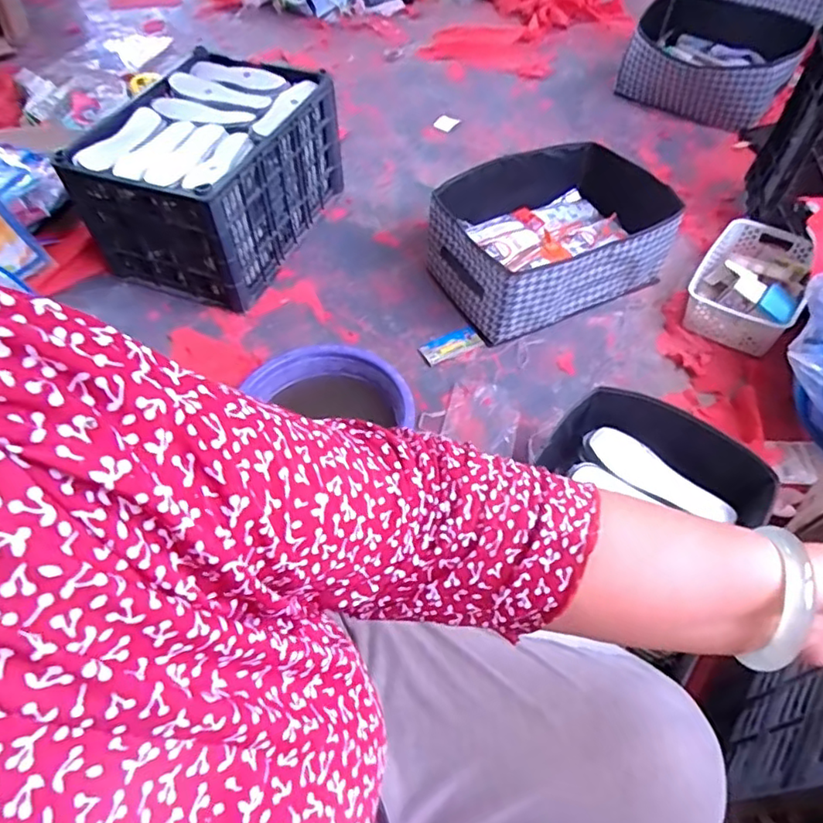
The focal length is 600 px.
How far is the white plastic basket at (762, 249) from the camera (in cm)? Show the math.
Edge pixels: (772, 227), (727, 347)
Actual size ~ 25.9 cm
Apparent size = sqrt((772 - 727)**2 + (347 - 227)**2) = 128 px
Depth = focal length * actual size / apparent size = 600 * 25.9 / 128 = 121.4 cm
